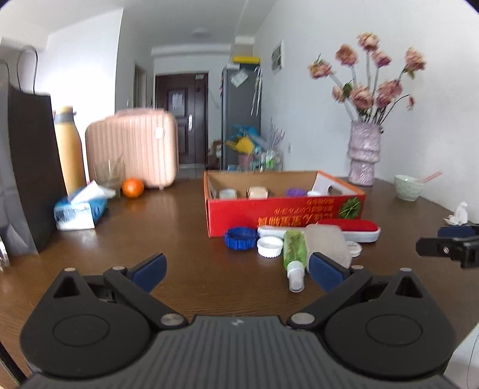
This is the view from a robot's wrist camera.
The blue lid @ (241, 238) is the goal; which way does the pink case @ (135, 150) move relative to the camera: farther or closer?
closer
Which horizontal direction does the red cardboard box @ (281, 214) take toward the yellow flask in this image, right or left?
left
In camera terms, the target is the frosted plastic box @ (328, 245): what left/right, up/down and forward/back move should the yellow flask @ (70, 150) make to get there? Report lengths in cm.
right: 68.0 centimetres, then down: 22.9 centimetres, then back: 28.0 centimetres
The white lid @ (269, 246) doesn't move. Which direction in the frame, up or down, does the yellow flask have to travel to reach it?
down
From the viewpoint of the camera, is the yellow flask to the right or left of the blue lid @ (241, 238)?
left
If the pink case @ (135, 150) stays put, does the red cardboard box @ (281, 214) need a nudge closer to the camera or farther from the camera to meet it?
farther
